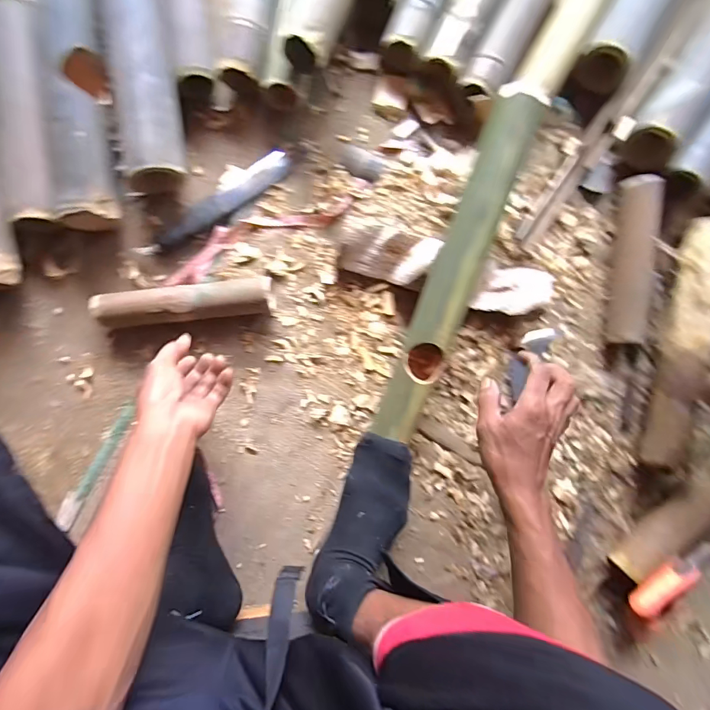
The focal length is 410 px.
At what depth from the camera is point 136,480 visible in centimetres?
34.9

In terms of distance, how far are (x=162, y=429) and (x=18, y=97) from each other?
1.546 ft

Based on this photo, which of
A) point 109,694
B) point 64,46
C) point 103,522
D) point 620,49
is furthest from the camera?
point 620,49

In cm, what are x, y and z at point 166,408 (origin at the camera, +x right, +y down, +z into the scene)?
(-18.8, 5.4, 39.1)

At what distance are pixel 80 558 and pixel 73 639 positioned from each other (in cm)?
5.6

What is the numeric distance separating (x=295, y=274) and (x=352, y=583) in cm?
40.7

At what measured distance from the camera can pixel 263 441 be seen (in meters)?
0.583

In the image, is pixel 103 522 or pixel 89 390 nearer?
pixel 103 522

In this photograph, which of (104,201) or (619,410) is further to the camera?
(619,410)

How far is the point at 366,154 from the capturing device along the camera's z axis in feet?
1.979

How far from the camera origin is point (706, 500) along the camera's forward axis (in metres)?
0.590

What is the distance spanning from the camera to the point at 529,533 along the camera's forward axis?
0.414 meters

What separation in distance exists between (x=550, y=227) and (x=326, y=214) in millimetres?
336

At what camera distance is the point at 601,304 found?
0.659m

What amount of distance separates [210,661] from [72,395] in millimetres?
396

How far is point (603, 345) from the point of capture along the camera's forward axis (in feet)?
2.132

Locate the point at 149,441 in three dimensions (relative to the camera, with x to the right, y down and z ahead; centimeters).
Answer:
(-19.5, 8.3, 37.0)

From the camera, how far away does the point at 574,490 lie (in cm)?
63.1

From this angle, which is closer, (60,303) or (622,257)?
(60,303)

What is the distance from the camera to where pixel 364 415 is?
60.1cm

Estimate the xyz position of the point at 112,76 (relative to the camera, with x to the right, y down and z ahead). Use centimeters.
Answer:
(-31.1, -35.2, 51.7)

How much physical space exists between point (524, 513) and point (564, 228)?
436mm

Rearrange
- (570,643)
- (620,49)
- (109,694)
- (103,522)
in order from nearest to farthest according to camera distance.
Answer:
1. (109,694)
2. (103,522)
3. (570,643)
4. (620,49)
